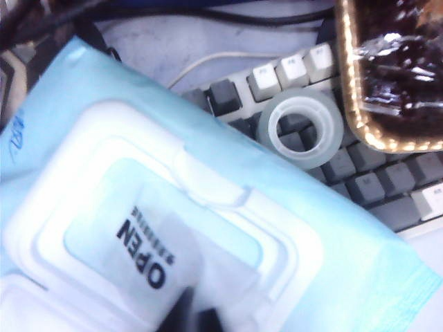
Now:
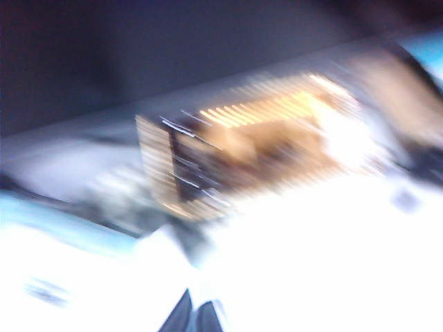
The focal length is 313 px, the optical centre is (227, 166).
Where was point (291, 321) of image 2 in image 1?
out of view
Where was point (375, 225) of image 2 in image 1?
out of view
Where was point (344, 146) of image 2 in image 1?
out of view
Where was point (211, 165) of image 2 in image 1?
out of view
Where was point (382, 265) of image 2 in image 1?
out of view
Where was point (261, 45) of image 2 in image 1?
out of view
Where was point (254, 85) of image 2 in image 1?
out of view
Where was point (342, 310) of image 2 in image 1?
out of view
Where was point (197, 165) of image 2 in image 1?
out of view
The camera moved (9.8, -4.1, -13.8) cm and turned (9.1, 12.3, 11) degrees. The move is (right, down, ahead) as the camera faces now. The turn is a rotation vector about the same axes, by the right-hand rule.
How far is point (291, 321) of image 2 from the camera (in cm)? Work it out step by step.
Match in image 1: out of view, so can't triangulate
Depth by eye ≈ 33.1 cm
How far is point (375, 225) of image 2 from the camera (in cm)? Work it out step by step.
Match in image 1: out of view, so can't triangulate
Depth by eye ≈ 39.0 cm
